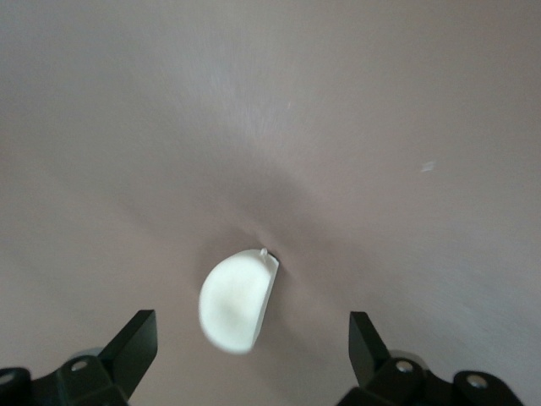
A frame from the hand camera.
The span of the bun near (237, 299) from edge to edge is 4 cm.
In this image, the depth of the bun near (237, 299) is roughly 21 cm.
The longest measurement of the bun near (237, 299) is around 7 cm.
